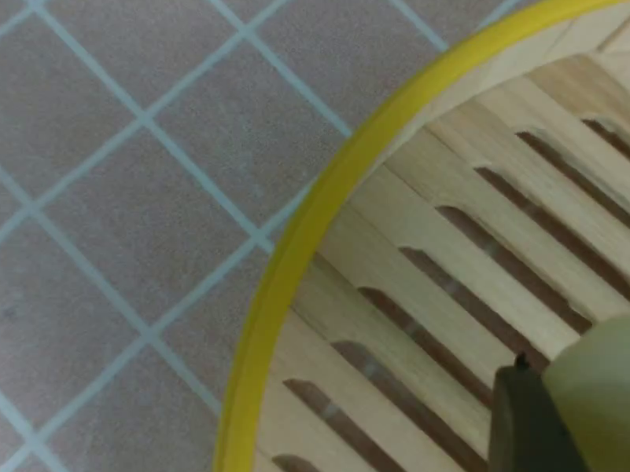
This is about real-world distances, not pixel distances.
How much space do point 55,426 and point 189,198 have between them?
71mm

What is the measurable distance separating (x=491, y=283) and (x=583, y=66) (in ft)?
0.20

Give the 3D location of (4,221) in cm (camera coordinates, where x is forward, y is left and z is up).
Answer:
(20.4, 8.7, 0.4)

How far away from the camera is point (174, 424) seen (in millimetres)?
192

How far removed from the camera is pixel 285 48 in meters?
0.21

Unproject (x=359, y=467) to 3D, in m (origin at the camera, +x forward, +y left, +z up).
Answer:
(0.161, -0.010, -0.053)

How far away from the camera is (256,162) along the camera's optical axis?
8.18 inches

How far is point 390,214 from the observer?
6.83 inches

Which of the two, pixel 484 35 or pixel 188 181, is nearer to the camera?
pixel 484 35

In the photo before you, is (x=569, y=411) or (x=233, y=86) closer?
(x=569, y=411)

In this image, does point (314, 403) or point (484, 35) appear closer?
point (484, 35)

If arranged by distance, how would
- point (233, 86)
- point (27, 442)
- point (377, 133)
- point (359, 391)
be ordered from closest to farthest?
point (377, 133) → point (359, 391) → point (27, 442) → point (233, 86)

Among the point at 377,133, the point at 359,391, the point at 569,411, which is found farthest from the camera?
the point at 359,391

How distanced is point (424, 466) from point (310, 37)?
5.03 inches

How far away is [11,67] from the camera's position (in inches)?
8.43

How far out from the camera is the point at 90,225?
0.668 feet

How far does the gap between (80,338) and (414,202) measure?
0.10m

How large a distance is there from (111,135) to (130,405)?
3.05 inches

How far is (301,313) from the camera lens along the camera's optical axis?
0.17 metres

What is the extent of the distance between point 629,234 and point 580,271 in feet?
0.05

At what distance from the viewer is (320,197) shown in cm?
14.0

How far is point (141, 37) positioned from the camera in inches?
8.51

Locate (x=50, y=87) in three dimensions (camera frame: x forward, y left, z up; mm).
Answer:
(213, 77, 44)
